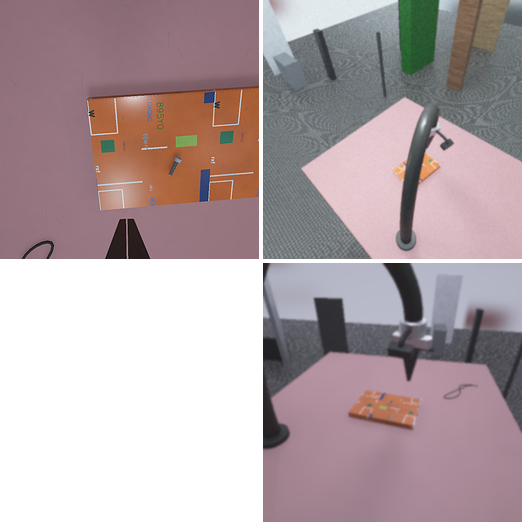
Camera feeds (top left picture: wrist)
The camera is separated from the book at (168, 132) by 25.0 centimeters.
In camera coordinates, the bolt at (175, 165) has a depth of 25.6 centimeters.
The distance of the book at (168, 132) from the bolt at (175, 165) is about 4.3 centimeters.
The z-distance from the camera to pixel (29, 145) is 26.7 centimeters.
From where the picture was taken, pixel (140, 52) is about 24.1 centimeters away.
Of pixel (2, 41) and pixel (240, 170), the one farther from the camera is pixel (240, 170).
